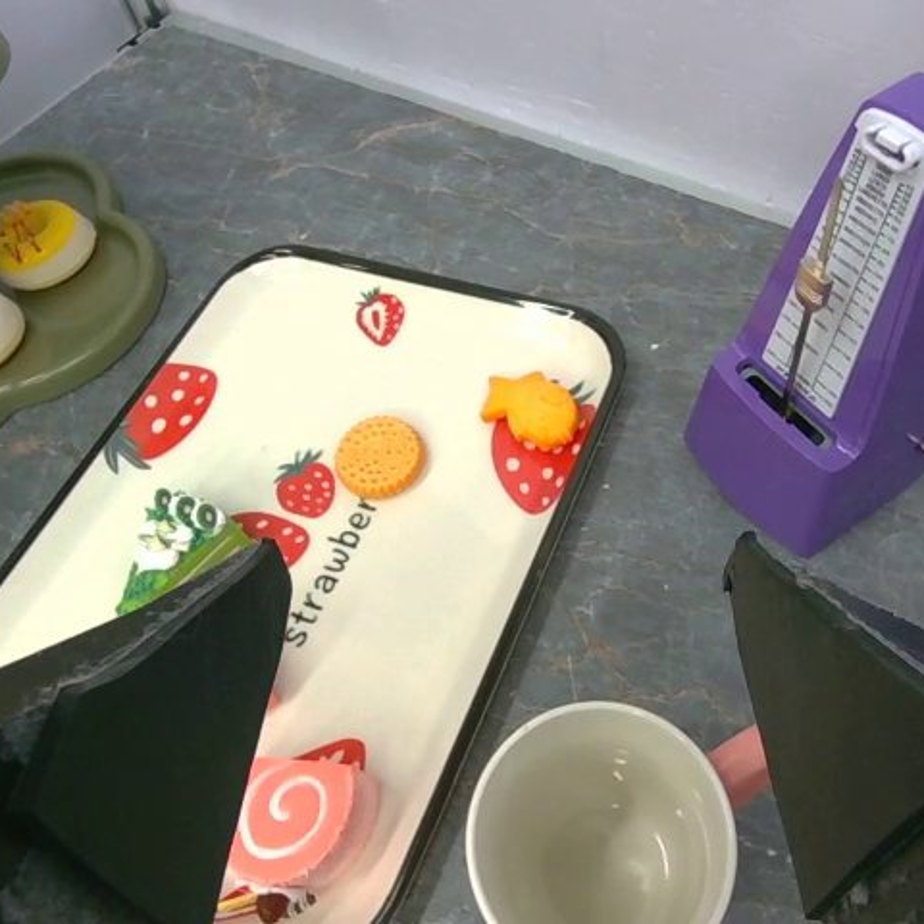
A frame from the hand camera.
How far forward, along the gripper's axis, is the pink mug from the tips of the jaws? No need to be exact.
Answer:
12 millimetres.
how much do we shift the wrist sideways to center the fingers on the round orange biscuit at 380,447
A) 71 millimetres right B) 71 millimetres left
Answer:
B
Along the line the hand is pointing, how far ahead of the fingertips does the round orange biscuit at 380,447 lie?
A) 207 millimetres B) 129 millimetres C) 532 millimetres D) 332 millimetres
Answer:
A
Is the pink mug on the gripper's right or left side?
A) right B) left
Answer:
A
